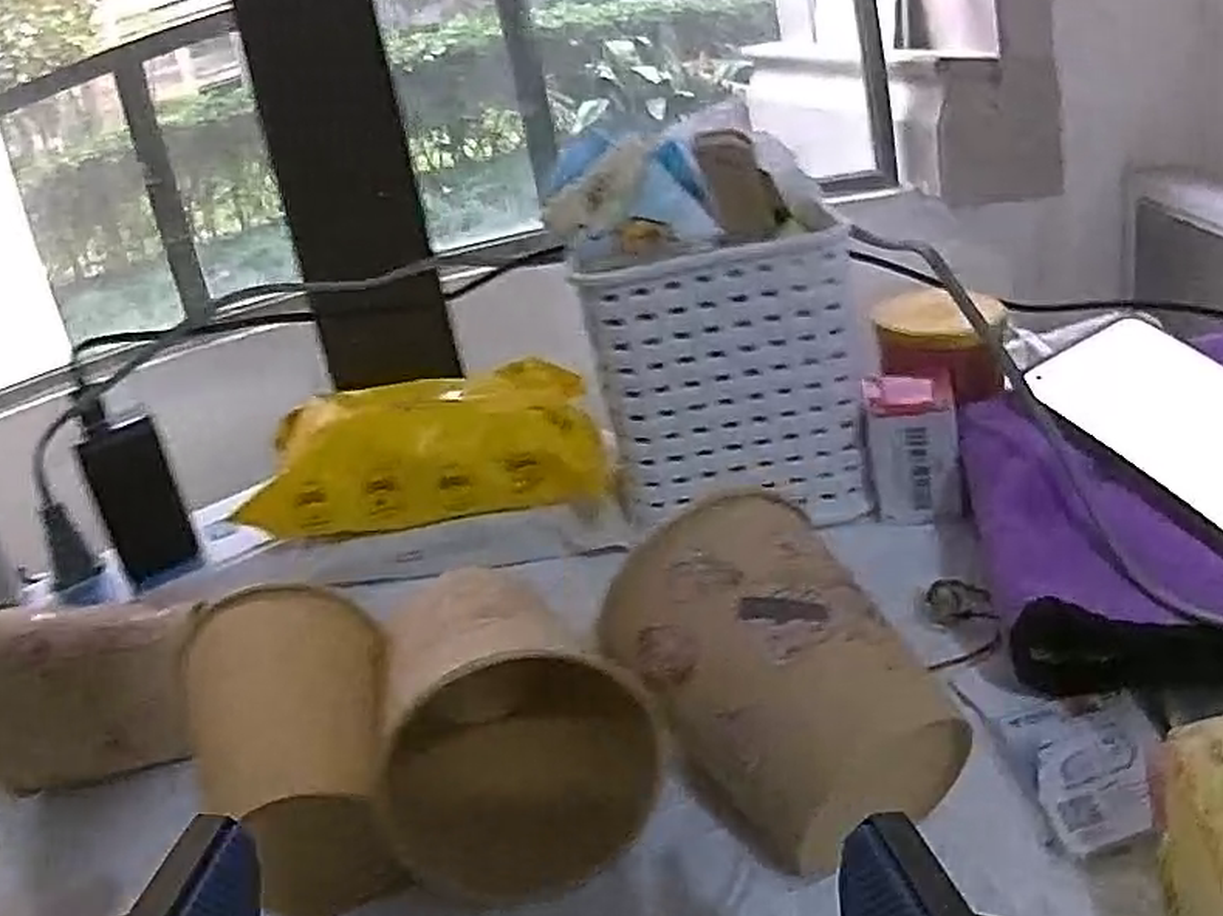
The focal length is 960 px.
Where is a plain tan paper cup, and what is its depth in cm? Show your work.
Pixel: (765, 655)
Edge pixels: (688, 754), (874, 606)
Size in the image = √((874 − 688)² + (754 − 606)²) = 238 px
True size ≈ 5.7 cm
Distance = focal length × true size / size in the image = 960 × 5.7 / 238 = 23.0 cm
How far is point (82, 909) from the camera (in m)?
0.265
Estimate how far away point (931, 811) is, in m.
0.224
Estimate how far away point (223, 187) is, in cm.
169.9
